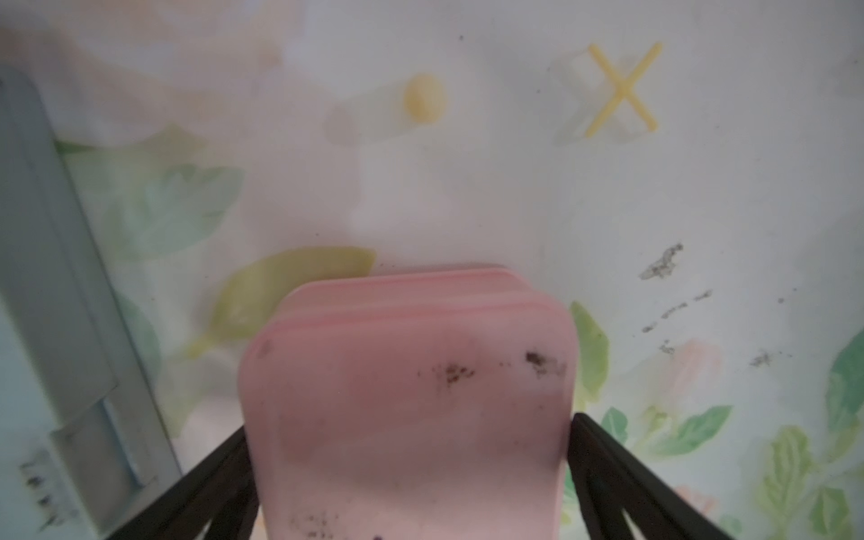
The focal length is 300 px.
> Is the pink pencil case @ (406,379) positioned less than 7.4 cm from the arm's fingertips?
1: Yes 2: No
1
